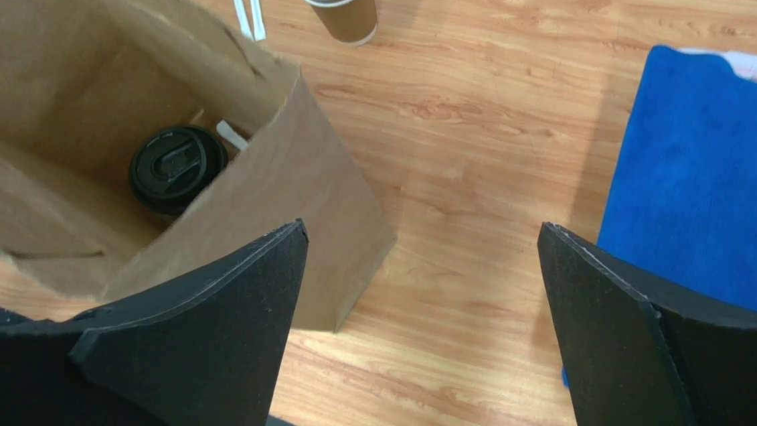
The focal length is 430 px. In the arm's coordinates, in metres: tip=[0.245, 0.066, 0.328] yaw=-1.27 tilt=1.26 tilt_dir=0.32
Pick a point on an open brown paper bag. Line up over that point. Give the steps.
Open brown paper bag: pixel (312, 185)
Going straight down, the gripper lands at: (453, 311)
Error right in the image: about -0.069 m
Error up in the image: about 0.048 m
Image right, in the arm's axes = (cos(yaw), sin(yaw)) = (cos(-1.27), sin(-1.27)) = (0.296, -0.955)
Image up, in the arm's axes = (-sin(yaw), cos(yaw)) = (0.955, 0.296)
Move = error right * image right + error up * image up = -0.069 * (0.296, -0.955) + 0.048 * (0.955, 0.296) = (0.025, 0.080) m
Target = tip + move = (0.245, 0.066) + (0.025, 0.080) = (0.270, 0.146) m
Length of the move = sqrt(0.025^2 + 0.080^2) = 0.084 m
Already lined up (within 0.02 m)? 0.084 >= 0.02, so no
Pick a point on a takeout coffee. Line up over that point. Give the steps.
Takeout coffee: pixel (177, 169)
Going straight down, the gripper lands at: (453, 311)
Error right in the image: about -0.245 m
Error up in the image: about 0.119 m
Image right, in the arm's axes = (cos(yaw), sin(yaw)) = (cos(-1.27), sin(-1.27)) = (0.296, -0.955)
Image up, in the arm's axes = (-sin(yaw), cos(yaw)) = (0.955, 0.296)
Move = error right * image right + error up * image up = -0.245 * (0.296, -0.955) + 0.119 * (0.955, 0.296) = (0.041, 0.269) m
Target = tip + move = (0.245, 0.066) + (0.041, 0.269) = (0.286, 0.335) m
Length of the move = sqrt(0.041^2 + 0.269^2) = 0.272 m
Already lined up (within 0.02 m)? 0.272 >= 0.02, so no
